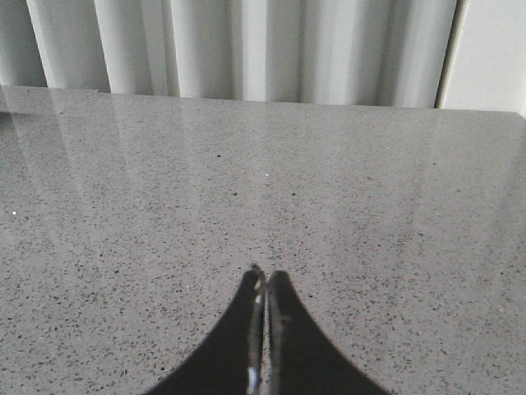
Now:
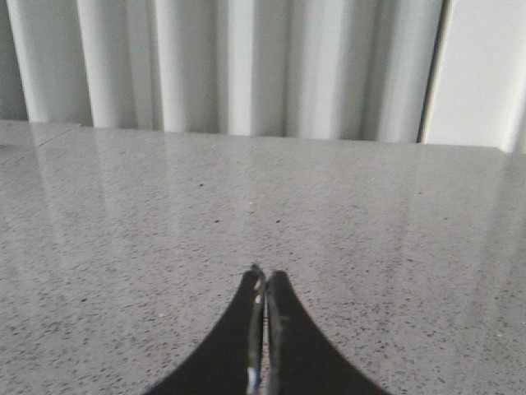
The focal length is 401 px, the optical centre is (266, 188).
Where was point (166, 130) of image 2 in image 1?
[182, 96]
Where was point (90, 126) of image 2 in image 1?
[107, 92]
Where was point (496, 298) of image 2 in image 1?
[501, 273]
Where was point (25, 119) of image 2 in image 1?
[44, 85]
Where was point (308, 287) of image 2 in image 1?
[322, 261]
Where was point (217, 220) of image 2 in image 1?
[235, 193]
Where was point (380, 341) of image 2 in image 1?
[388, 314]
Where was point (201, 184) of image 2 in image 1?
[219, 155]
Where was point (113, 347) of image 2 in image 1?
[147, 316]
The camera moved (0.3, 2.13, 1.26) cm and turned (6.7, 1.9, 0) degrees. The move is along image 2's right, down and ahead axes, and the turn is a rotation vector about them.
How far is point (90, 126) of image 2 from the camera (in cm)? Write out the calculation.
In image 1: (107, 92)
Lens distortion: small
Corrected for the turn = (107, 92) rotated by (-6.7, -1.9, 0) degrees = (95, 139)
Parallax in y = 139 - 126 = 13 px
Pixels from centre = 139 - 188 = -49 px
Depth = (focal length · move down - pixels from centre · move ahead) / parallax = (401 · 2.13 - (-49) · 1.26) / 13 = (854.13 - (-61.74)) / 13 = 915.87 / 13 = 70.5 cm
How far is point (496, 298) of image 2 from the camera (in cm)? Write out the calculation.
In image 1: (501, 273)
Lens distortion: small
Corrected for the turn = (501, 273) rotated by (-6.7, -1.9, 0) degrees = (491, 321)
Parallax in y = 321 - 298 = 23 px
Pixels from centre = 321 - 188 = 133 px
Depth = (focal length · move down - pixels from centre · move ahead) / parallax = (401 · 2.13 - 133 · 1.26) / 23 = (854.13 - 167.58) / 23 = 686.55 / 23 = 29.8 cm
